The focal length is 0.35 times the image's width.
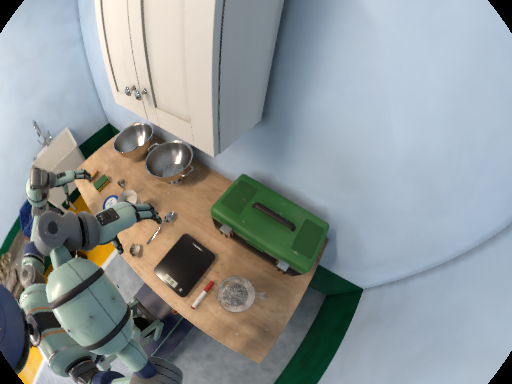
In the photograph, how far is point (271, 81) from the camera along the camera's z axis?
0.43m

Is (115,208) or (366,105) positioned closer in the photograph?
(115,208)

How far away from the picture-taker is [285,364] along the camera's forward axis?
1.01 meters

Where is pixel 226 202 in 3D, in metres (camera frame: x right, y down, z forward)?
(-0.101, 0.036, 0.615)

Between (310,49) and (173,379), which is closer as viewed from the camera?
(173,379)

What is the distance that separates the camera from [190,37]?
8.38 inches

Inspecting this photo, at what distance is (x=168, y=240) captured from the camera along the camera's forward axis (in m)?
0.68

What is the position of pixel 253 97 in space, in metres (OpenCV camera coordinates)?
(-0.006, -0.240, 0.419)

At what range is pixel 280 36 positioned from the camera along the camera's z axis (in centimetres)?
32.1

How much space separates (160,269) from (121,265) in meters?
1.20

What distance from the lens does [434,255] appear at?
450mm

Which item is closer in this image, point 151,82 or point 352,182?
point 151,82

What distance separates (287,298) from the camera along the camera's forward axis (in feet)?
2.02

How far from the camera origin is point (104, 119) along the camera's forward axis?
4.822 feet

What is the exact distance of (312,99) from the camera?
408 mm

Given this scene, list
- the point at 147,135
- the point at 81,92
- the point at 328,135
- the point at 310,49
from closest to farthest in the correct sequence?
the point at 310,49 < the point at 328,135 < the point at 147,135 < the point at 81,92

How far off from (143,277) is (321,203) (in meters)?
0.77

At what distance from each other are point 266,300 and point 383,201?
54.5 cm

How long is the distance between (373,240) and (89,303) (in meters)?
0.85

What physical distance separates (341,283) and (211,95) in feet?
4.29

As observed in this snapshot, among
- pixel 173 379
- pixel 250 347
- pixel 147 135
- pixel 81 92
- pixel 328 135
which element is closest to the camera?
pixel 173 379

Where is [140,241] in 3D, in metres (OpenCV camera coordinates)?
(-0.499, 0.214, 0.654)

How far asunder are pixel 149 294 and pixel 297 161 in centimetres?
137.4
